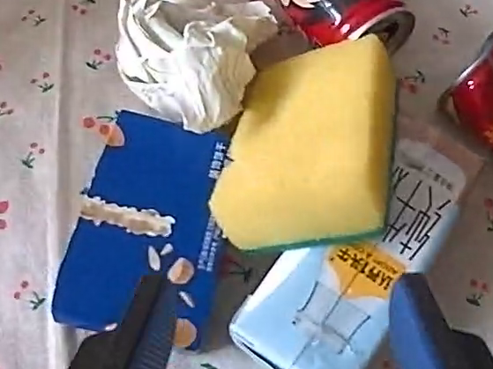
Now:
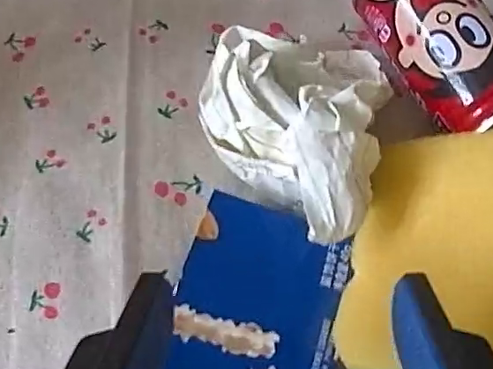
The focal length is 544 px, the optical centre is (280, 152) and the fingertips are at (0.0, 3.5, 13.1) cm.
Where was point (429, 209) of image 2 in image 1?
[294, 106]
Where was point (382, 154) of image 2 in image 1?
[257, 69]
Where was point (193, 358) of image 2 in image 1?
[103, 239]
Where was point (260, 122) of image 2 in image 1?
[154, 53]
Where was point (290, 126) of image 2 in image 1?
[173, 50]
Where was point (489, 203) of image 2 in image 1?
[345, 96]
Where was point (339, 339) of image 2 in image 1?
[222, 217]
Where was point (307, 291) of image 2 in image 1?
[200, 183]
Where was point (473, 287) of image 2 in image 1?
[332, 165]
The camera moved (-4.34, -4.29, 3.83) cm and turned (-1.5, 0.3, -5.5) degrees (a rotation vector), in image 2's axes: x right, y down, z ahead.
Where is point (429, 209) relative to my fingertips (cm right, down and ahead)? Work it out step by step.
In image 1: (294, 106)
Lens distortion: small
Corrected for the turn = (294, 106) rotated by (1.5, -0.3, 5.5) degrees = (296, 93)
Disparity in x = 296 - 429 = -133 px
Pixels from centre = 296 - 280 = 16 px
Depth = (focal length * move right - pixels from centre * move ahead) / disparity = (544 * (-4.34) - 16 * 3.83) / (-133) = (-2360.96 - 61.28) / (-133) = -2422.24 / (-133) = 18.2 cm
Right of the camera = (x - centre x) * depth / focal length = (429 - 280) * 18.2 / 544 = 5.0 cm
Down from the camera = (y - centre y) * depth / focal length = (209 - 152) * 18.2 / 544 = 1.9 cm
Offset = (right, down, depth) - fingertips = (5.0, 1.9, 18.2) - (0.0, 3.5, 13.1) = (5.0, -1.6, 5.1) cm
Would closing now pinch that exact spot? no
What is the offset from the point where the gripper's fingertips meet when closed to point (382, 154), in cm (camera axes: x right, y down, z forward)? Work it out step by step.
In image 1: (257, 69)
Lens distortion: small
Corrected for the turn = (257, 69) rotated by (1.5, -0.3, 5.5) degrees = (263, 52)
Disparity in x = 263 - 382 = -119 px
Pixels from centre = 263 - 280 = -17 px
Depth = (focal length * move right - pixels from centre * move ahead) / disparity = (544 * (-4.34) - (-17) * 3.83) / (-119) = (-2360.96 - (-65.11)) / (-119) = -2295.85 / (-119) = 19.3 cm
Right of the camera = (x - centre x) * depth / focal length = (382 - 280) * 19.3 / 544 = 3.6 cm
Down from the camera = (y - centre y) * depth / focal length = (154 - 152) * 19.3 / 544 = 0.1 cm
Offset = (right, down, depth) - fingertips = (3.6, 0.1, 19.3) - (0.0, 3.5, 13.1) = (3.6, -3.4, 6.2) cm
Would closing now pinch that exact spot? no
